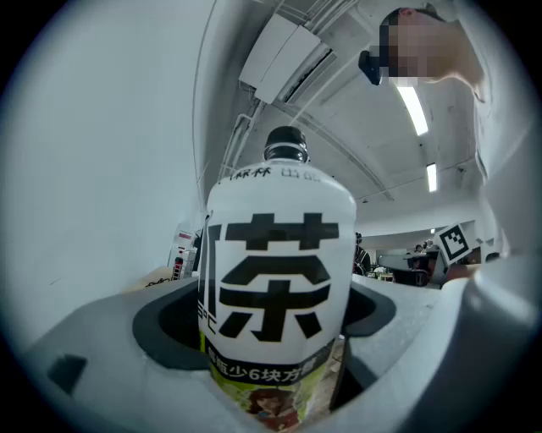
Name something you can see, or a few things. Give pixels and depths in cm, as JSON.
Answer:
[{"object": "drink", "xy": [275, 287], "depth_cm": 7.1}]

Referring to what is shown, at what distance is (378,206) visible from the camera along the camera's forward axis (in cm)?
397.4

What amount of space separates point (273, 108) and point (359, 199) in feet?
13.185

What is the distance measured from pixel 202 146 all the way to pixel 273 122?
5.226 feet

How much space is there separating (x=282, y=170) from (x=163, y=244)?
1.827m

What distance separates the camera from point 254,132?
2.717 m

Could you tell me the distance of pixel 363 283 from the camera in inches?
3.47

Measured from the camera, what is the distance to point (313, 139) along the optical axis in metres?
2.595

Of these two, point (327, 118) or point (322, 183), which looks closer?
point (322, 183)

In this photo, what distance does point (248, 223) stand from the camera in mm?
80

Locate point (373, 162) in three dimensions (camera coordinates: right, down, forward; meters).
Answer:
(2.569, -1.316, 2.557)

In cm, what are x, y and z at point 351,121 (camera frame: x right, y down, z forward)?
(151.1, -176.2, 183.4)

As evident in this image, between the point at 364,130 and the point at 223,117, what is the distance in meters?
2.760

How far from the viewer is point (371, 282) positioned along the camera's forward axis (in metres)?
0.088

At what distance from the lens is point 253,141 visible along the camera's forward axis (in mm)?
3006

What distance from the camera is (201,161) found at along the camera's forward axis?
2.061m

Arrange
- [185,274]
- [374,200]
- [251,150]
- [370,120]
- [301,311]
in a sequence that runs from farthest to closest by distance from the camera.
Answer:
[374,200], [251,150], [370,120], [185,274], [301,311]

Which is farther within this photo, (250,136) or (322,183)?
(250,136)
